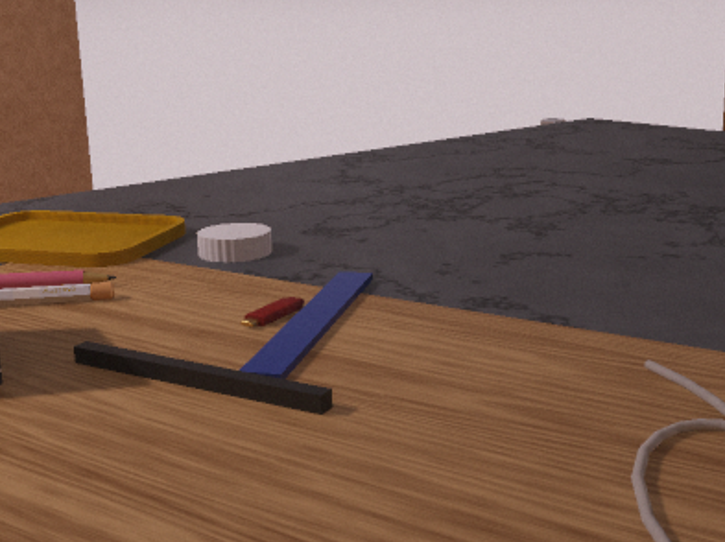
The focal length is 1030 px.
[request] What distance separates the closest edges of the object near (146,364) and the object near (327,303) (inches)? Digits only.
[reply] 0.3
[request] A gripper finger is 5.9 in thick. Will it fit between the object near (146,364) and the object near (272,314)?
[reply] No.
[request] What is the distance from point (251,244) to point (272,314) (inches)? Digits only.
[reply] 5.7
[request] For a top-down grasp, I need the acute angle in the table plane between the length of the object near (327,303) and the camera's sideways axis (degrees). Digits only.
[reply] 76
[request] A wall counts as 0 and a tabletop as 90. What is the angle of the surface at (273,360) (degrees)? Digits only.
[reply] 90
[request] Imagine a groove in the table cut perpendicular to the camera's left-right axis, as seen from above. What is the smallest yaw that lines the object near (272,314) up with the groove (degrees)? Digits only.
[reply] 32
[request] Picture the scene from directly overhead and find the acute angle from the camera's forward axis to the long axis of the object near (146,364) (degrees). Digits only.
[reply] 60
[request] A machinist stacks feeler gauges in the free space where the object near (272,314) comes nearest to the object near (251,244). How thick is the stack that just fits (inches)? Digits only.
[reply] 4.4
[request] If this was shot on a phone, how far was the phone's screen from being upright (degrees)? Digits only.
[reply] 15
